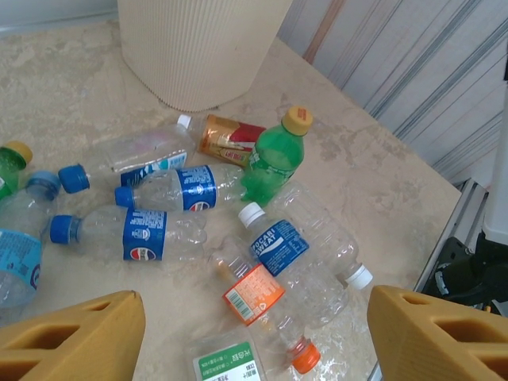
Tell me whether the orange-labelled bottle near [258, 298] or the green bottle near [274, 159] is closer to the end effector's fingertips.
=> the orange-labelled bottle
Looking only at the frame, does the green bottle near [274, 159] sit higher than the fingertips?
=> yes
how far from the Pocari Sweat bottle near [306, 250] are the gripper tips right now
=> approx. 28 centimetres
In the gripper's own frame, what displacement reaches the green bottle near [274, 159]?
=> 2 centimetres right / 6 centimetres down / 28 centimetres forward
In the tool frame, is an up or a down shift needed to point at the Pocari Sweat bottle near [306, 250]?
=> down
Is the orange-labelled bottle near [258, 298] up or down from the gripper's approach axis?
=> down
